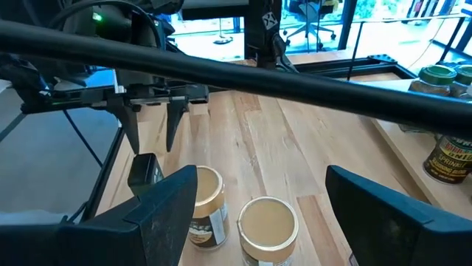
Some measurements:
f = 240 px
Moving straight along its axis, the tool tip reaches the level of the green-lidded spice jar located at (436, 76) after 10.7 in.
I need to move sideways to line up with the green-lidded spice jar located at (436, 76), and the move is 11.2 in right.
In the camera picture, the jaws need to travel toward the green-lidded spice jar located at (436, 76) by going up.
